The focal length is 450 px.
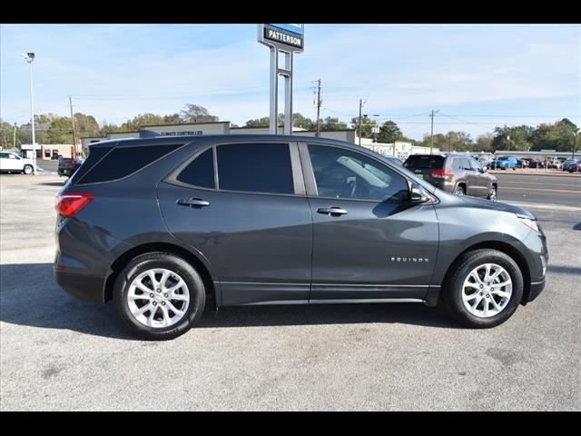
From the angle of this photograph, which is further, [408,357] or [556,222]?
[556,222]

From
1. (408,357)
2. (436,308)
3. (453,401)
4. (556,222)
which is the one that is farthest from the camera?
(556,222)

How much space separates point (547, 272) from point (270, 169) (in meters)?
4.27

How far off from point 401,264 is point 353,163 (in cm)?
101

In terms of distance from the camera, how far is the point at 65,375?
3.29 metres

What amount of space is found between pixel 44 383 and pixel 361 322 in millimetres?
2659

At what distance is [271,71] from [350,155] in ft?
37.1

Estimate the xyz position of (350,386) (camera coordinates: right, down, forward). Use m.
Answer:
(0.42, 1.16, 3.10)

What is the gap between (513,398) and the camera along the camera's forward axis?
116 inches

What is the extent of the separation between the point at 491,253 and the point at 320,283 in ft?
5.18

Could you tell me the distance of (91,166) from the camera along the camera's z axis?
3.98m

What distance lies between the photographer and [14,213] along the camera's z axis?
11922 millimetres

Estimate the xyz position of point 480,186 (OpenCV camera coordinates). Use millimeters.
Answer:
(6025, -992, 14234)

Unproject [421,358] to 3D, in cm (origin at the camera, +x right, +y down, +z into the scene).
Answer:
(103, 110, 351)

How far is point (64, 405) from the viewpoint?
2.90 metres

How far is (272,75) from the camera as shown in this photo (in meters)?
14.6

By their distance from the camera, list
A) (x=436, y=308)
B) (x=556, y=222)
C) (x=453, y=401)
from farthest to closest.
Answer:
1. (x=556, y=222)
2. (x=436, y=308)
3. (x=453, y=401)

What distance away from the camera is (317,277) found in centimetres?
392

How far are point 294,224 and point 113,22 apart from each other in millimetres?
2037

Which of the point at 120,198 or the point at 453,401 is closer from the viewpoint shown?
the point at 453,401

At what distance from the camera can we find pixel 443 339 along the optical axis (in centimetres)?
387

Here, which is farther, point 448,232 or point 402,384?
point 448,232

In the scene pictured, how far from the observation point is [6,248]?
752cm
